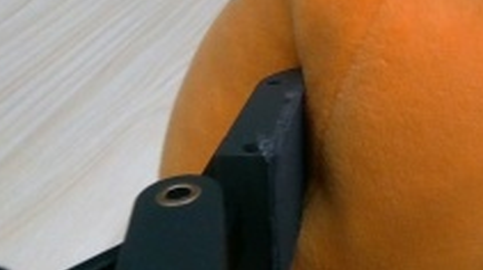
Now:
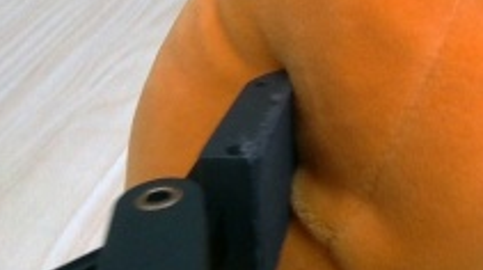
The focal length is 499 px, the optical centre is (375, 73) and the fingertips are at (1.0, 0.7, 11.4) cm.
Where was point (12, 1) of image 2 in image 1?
[86, 1]
